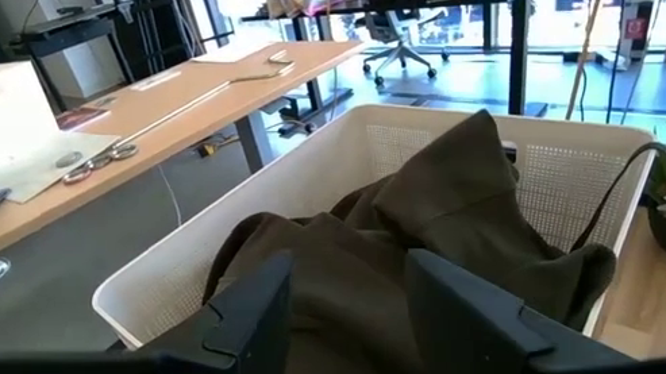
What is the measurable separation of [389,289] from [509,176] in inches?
5.71

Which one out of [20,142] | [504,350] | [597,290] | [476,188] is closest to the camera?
[504,350]

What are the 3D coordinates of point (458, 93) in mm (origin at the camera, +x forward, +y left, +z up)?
(2956, -822, 613)

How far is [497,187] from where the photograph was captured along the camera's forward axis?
35.5cm

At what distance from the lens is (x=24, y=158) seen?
3.626 feet

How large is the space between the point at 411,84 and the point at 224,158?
57.45 inches

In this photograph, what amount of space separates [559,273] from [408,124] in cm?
29.9

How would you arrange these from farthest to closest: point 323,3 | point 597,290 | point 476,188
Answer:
point 323,3
point 476,188
point 597,290

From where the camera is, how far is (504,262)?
309 mm

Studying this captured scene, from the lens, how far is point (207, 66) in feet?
5.412

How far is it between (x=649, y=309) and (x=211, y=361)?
568 millimetres

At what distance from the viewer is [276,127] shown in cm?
313.6

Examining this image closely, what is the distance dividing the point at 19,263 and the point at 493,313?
8.994 feet

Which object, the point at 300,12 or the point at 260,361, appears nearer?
the point at 260,361

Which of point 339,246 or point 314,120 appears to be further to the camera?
point 314,120

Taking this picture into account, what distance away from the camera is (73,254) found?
7.142 ft

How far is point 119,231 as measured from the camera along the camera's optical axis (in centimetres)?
229.4

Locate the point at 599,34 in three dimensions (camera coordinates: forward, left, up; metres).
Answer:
(2.940, -1.709, 0.983)

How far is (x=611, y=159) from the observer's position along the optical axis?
0.406 meters

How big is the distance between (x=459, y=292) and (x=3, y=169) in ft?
4.333

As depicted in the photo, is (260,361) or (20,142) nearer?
(260,361)

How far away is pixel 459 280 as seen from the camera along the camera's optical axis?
0.088 metres

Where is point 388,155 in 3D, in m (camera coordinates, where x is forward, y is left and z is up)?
(0.562, -0.069, 0.039)
